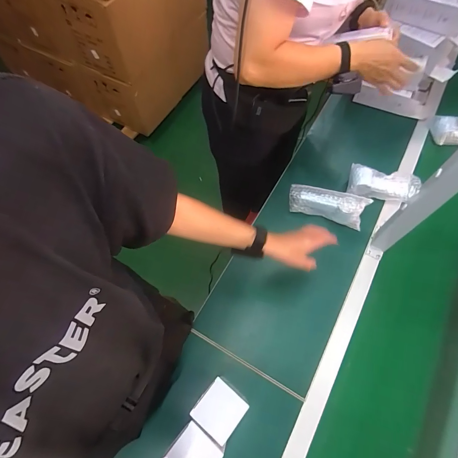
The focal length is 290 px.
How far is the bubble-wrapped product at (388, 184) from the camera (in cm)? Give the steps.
Opposite edges: (348, 177), (418, 191)
True span ≈ 20.2 cm
Apparent span = √((418 − 348)² + (191 − 177)²) = 71 px
Depth = focal length × true span ÷ apparent span = 290 × 20.2 ÷ 71 = 82.5 cm
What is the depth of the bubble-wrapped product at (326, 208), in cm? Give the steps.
Opposite edges: (289, 193), (361, 214)
True span ≈ 20.7 cm
Apparent span = √((361 − 289)² + (214 − 193)²) = 75 px
Depth = focal length × true span ÷ apparent span = 290 × 20.7 ÷ 75 = 80.0 cm
